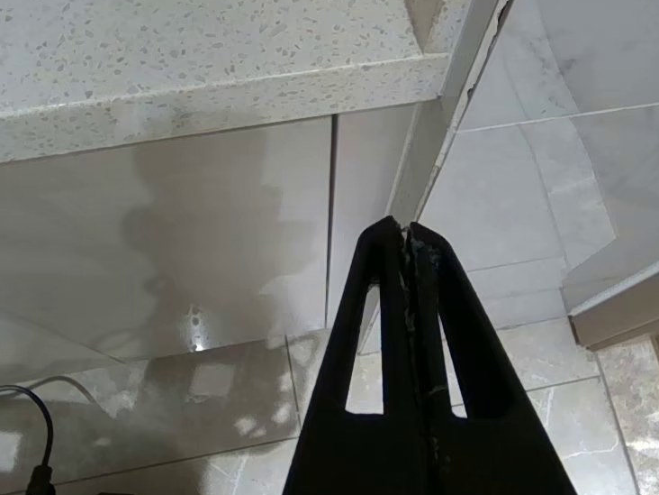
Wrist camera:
Of the two, the spot at pixel (76, 477) and the spot at pixel (417, 44), which is closest to the camera?
spot at pixel (417, 44)
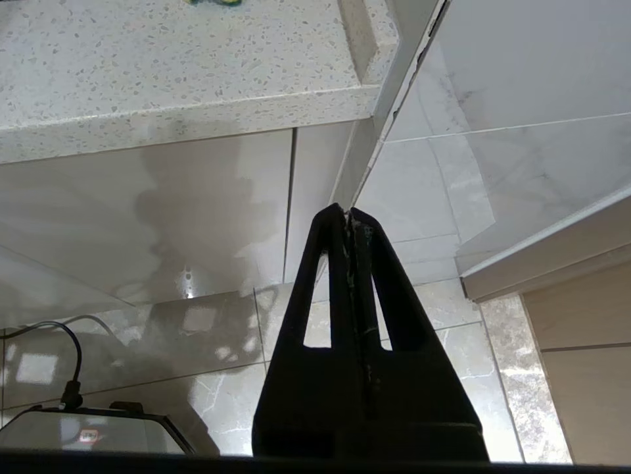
Of the two, the spot at pixel (370, 81) and the spot at pixel (447, 310), which is closest to the camera?
spot at pixel (370, 81)
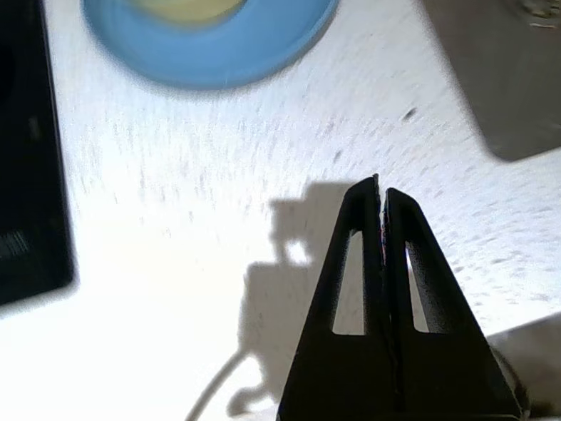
Of the two, the spot at pixel (461, 48) and the spot at pixel (103, 247), which is closest to the camera?
spot at pixel (103, 247)
